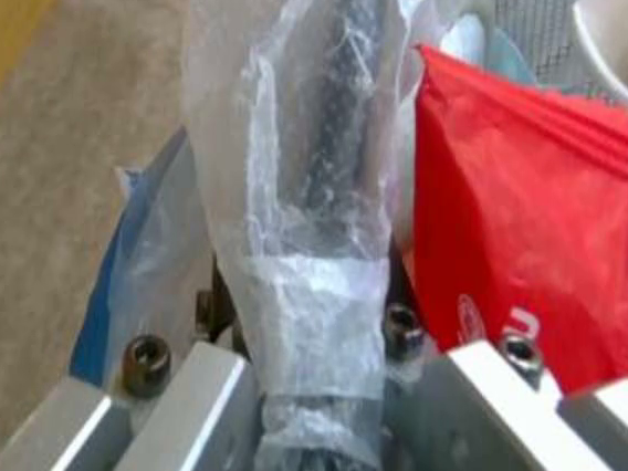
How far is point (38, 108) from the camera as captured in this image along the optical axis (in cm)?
45.0

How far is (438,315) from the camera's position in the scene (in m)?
0.137

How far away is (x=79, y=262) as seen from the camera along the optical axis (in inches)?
16.14

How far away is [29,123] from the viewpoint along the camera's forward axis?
0.441 m

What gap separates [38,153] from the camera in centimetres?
43.5

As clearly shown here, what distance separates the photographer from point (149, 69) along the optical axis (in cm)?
50.3

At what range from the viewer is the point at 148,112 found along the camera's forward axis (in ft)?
1.589

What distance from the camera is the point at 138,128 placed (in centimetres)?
47.4

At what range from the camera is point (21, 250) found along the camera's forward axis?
399 millimetres
